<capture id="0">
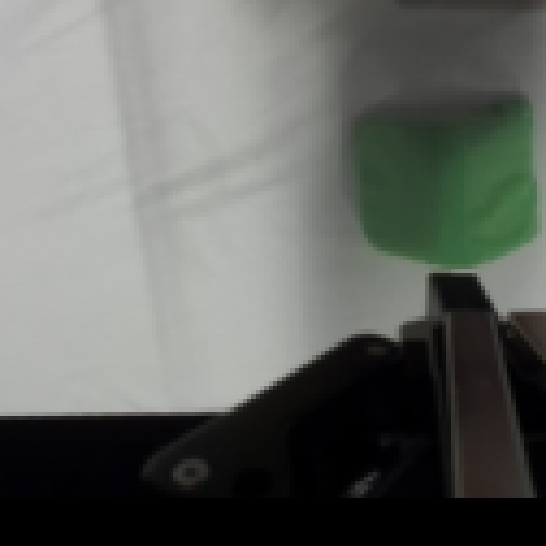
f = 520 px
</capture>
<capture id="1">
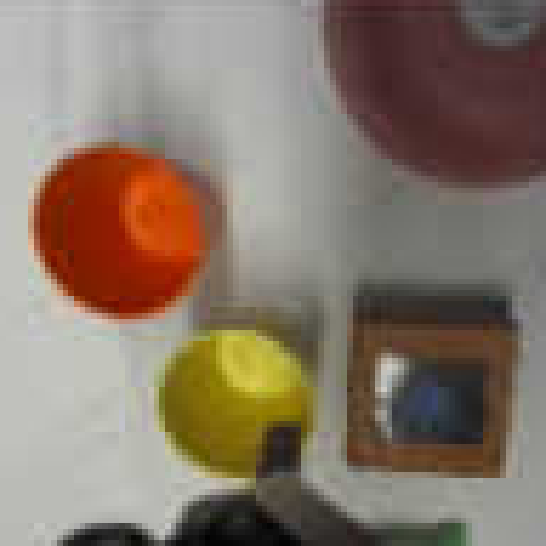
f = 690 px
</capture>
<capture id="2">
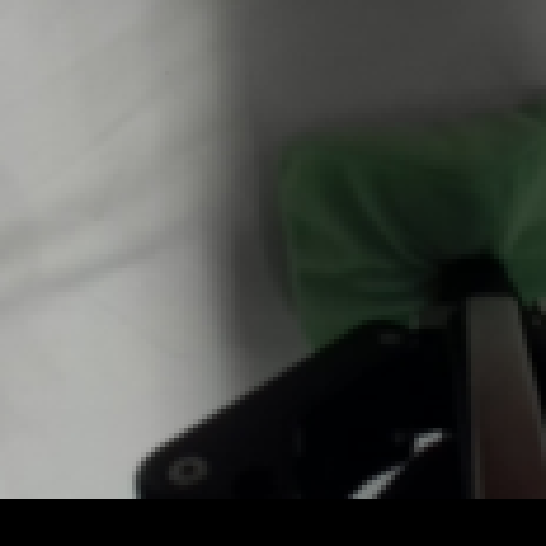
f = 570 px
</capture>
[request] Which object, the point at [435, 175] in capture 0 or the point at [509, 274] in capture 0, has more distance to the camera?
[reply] the point at [509, 274] in capture 0
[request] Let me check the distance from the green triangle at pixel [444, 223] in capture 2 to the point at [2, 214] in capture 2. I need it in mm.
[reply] 134 millimetres
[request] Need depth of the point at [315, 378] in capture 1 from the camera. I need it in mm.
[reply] 384 millimetres
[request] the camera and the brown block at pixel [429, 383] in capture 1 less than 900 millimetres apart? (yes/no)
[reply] yes
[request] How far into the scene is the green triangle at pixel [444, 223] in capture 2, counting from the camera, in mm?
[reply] 153 millimetres
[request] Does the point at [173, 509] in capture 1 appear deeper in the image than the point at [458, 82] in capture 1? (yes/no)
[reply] yes
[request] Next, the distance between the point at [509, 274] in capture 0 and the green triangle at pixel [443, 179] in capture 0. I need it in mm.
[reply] 94 millimetres
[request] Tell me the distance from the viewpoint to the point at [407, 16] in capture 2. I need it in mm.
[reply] 156 millimetres
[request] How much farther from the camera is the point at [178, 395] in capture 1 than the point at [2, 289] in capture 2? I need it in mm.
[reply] 164 millimetres
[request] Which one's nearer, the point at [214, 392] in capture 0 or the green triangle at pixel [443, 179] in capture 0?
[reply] the green triangle at pixel [443, 179] in capture 0
